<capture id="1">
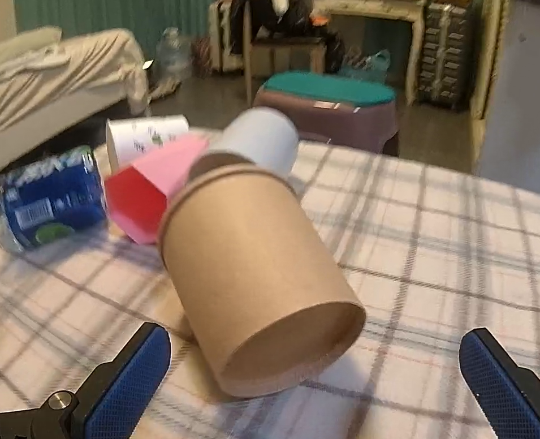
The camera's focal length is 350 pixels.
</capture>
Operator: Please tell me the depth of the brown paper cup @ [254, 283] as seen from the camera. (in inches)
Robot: 5.2 inches.
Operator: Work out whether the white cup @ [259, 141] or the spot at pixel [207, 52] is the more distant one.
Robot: The spot at pixel [207, 52].
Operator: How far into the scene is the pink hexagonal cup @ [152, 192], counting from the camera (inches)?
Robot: 9.4 inches.
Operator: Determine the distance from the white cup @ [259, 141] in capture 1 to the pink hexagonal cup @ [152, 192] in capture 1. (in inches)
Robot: 3.4 inches.
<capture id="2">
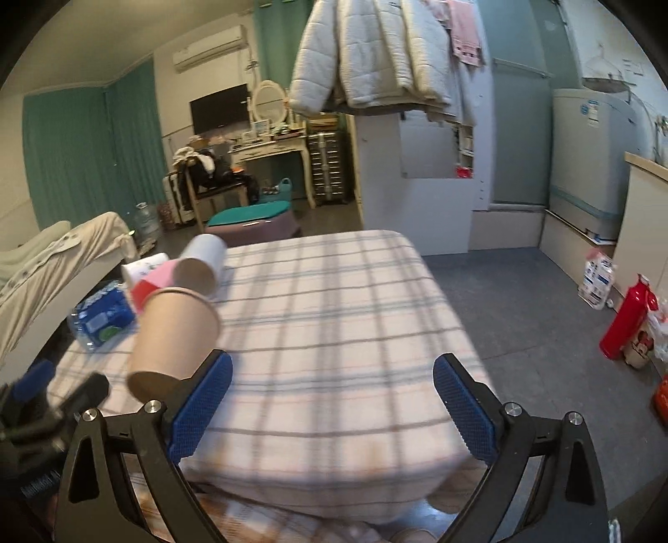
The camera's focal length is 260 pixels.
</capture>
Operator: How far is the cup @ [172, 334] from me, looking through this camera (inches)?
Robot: 6.7 inches.
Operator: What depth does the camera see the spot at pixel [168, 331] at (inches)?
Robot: 6.7 inches.
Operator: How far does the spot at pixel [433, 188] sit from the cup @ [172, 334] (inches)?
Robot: 50.5 inches.
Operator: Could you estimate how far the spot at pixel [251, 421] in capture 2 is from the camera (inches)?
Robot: 6.9 inches.
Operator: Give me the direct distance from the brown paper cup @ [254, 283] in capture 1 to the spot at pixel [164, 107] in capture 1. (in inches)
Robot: 91.4 inches.
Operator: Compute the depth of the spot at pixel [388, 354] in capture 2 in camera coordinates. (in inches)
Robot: 8.7 inches.
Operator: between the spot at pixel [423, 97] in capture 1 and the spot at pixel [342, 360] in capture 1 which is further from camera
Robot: The spot at pixel [423, 97] in capture 1.
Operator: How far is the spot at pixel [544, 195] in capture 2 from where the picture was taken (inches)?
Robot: 44.7 inches.
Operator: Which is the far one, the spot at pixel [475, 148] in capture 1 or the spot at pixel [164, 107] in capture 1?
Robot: The spot at pixel [164, 107] in capture 1.
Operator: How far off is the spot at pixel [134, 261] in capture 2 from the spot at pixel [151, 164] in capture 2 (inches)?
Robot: 79.3 inches.
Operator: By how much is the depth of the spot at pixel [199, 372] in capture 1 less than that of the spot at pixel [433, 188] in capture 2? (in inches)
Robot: 39.0 inches.
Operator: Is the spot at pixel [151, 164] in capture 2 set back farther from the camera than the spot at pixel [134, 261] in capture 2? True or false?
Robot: True.
